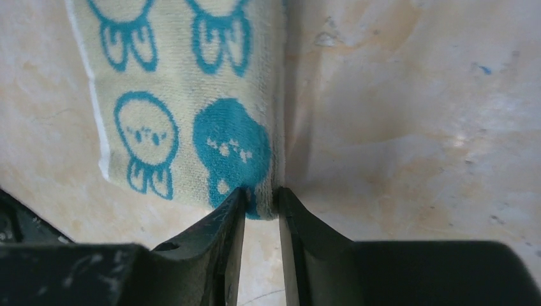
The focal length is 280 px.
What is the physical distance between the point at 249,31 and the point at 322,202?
91 mm

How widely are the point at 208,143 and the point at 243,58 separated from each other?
0.161 feet

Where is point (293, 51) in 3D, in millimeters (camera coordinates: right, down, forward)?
(10, -47, 125)

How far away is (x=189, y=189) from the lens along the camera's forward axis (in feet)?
0.542

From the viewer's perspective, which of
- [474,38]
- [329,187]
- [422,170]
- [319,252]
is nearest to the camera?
[319,252]

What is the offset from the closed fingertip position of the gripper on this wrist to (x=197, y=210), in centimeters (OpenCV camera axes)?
(-4.7, 1.8, 4.2)

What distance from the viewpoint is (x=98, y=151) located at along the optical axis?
0.709ft

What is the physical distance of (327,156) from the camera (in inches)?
5.36

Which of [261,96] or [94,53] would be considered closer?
[261,96]

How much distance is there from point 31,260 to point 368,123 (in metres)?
0.118

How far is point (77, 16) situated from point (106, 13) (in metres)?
0.026

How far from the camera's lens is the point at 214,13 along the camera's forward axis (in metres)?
0.124

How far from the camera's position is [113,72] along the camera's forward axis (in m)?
0.165

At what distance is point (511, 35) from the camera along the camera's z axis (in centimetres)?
9.2

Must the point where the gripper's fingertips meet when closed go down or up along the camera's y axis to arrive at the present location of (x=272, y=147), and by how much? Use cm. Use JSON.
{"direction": "up", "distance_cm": 2.4}

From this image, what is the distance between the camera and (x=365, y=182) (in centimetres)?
13.3

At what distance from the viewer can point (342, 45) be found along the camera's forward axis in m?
0.116

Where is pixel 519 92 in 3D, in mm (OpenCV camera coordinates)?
(88, -22, 97)

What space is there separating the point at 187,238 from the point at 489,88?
117 millimetres

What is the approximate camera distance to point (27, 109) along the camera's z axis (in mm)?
240

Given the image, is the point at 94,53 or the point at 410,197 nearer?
the point at 410,197

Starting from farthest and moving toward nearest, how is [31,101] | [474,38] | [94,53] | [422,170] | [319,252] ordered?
[31,101], [94,53], [422,170], [474,38], [319,252]

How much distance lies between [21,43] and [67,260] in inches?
10.34

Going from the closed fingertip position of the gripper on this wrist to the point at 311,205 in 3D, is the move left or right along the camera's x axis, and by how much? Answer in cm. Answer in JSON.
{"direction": "right", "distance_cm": 2.6}

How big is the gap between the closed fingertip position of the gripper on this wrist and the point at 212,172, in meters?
0.030

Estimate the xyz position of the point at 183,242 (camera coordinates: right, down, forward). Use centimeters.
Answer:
(-2.4, 2.4, 7.6)

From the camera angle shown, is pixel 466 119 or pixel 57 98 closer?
pixel 466 119
